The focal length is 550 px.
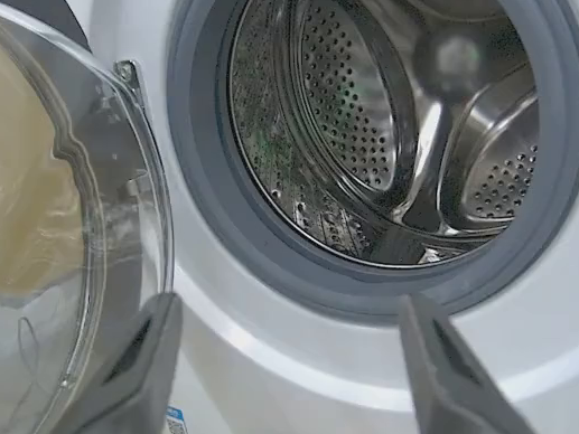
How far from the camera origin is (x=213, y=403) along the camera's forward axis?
61.3 centimetres

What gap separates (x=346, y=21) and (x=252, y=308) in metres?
0.451

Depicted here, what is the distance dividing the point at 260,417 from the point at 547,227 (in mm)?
360

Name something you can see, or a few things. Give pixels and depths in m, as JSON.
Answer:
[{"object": "steel drum", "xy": [382, 104], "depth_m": 0.807}]

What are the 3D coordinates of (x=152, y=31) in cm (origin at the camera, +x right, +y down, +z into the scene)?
(-11.7, -15.7, 48.5)

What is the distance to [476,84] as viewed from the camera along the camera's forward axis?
739 mm

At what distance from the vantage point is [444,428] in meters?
0.082

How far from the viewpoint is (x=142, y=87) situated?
1.678 feet

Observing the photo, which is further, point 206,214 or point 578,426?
point 206,214

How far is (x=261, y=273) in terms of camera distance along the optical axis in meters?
0.532

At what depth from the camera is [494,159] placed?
75.8 centimetres

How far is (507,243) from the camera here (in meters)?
0.399

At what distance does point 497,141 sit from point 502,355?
39.6 centimetres

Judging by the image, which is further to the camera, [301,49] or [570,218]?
[301,49]

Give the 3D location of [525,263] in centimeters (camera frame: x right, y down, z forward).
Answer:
(17.0, 3.4, 39.6)

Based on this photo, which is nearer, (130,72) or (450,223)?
(130,72)

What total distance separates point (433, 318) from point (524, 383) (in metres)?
0.375

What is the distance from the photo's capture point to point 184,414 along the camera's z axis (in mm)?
647
